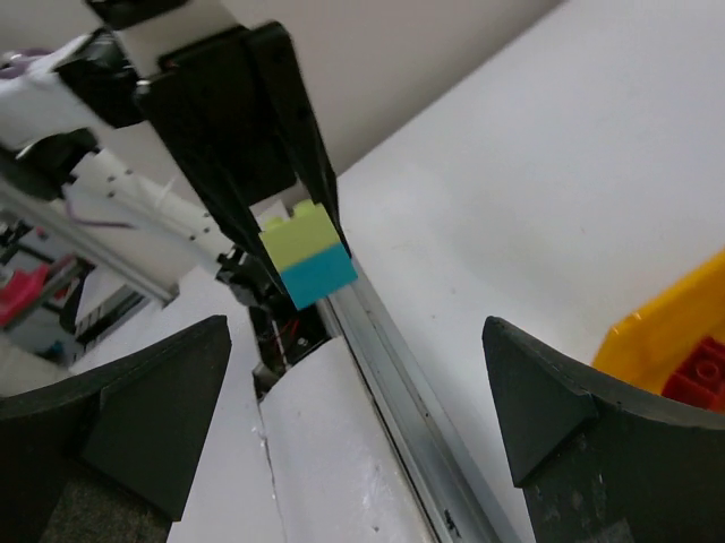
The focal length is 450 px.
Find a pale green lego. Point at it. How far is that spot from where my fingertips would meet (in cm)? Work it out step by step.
Where the fingertips would meet: at (354, 325), depth: about 14.9 cm
Pale green lego: at (292, 240), depth: about 19.8 cm
Ahead = object depth - fingertip depth = 19.8 - 14.9 = 4.9 cm
Right of the fingertips: about -3.0 cm
Down from the fingertips: about -3.2 cm
Distance = sqrt(ahead^2 + right^2 + down^2) = sqrt(4.9^2 + (-3.0)^2 + (-3.2)^2) = 6.6 cm
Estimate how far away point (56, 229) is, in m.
0.729
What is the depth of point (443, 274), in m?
0.562
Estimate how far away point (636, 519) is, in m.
0.066
